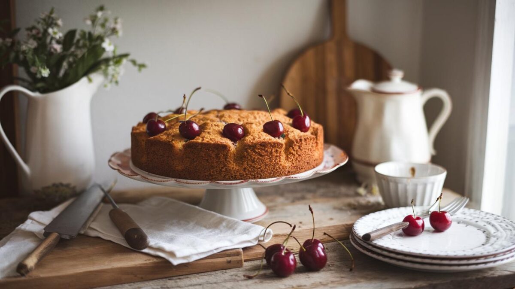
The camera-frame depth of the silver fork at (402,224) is 0.798m.
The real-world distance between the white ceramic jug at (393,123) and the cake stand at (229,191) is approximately 0.263m.
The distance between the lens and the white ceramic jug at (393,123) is 1.002m.
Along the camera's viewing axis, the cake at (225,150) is 0.821m out.
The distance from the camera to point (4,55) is 0.933m.
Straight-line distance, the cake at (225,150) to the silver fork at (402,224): 0.214m.
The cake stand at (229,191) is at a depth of 0.894m.
